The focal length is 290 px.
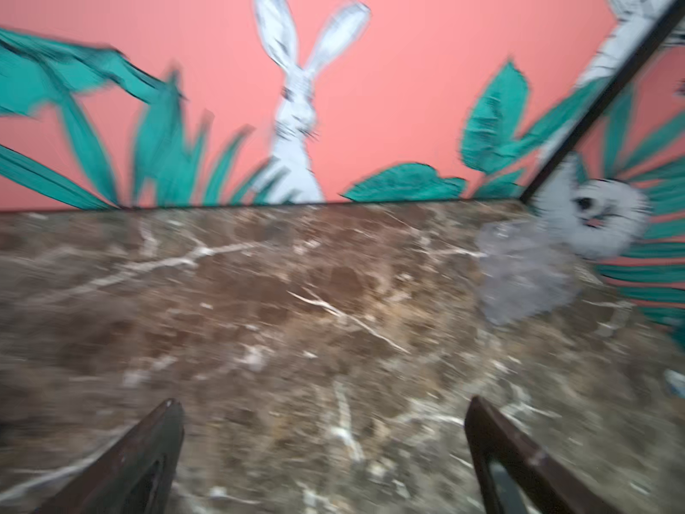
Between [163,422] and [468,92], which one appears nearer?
[163,422]

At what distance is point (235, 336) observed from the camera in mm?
326

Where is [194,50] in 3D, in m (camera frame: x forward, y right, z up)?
(0.332, -0.180, 0.235)

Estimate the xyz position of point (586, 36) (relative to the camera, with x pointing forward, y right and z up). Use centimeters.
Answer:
(55.3, 44.6, 37.9)

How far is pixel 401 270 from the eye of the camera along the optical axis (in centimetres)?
47.7

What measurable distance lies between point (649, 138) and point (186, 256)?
0.882 m

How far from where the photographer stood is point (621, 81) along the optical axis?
0.632 metres

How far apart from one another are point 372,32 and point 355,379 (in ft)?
1.424

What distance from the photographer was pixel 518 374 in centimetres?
40.7

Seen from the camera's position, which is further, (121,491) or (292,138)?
(292,138)

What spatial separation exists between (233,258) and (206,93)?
209 millimetres

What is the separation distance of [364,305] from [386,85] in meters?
0.330

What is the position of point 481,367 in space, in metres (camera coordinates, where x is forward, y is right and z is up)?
(0.397, 0.181, -0.136)

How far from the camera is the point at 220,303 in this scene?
1.136 ft

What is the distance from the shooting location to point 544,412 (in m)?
0.380

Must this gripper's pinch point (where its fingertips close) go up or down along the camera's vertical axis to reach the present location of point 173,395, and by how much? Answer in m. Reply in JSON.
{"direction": "down", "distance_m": 0.077}

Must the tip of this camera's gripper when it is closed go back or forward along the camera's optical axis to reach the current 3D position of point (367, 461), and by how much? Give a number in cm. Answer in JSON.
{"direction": "forward", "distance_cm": 18.9}

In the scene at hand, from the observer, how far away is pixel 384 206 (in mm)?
585

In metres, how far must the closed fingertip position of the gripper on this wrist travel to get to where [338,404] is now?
0.237

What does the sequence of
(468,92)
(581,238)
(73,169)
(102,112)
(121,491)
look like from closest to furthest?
(121,491) < (102,112) < (73,169) < (468,92) < (581,238)

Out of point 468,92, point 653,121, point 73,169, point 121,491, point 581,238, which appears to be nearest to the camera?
point 121,491

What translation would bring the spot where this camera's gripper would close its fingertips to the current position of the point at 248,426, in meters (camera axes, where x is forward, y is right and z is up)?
(0.178, -0.084, -0.103)

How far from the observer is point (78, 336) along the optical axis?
278mm

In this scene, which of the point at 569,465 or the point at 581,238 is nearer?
the point at 569,465

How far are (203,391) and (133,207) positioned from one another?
311 millimetres

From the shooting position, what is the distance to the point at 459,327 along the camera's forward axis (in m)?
0.432

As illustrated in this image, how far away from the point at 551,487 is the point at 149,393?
0.313 metres
